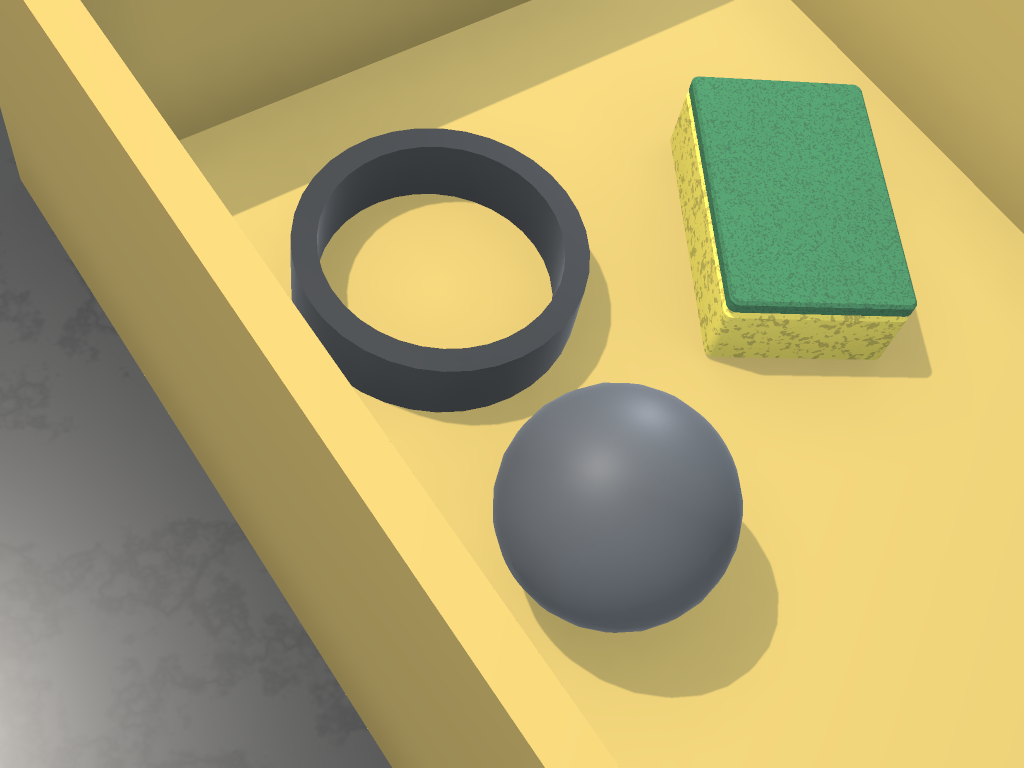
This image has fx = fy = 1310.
From this photo, how wide is the sponge at [788, 221]? Report lengths in cm. Answer: 6.6 cm.
Find the true width of the roll of tape at [462, 178]. Report lengths in cm. Answer: 9.0 cm.
Tell me if the ball at [617, 507] is wider than 15 cm. Answer: Nope.
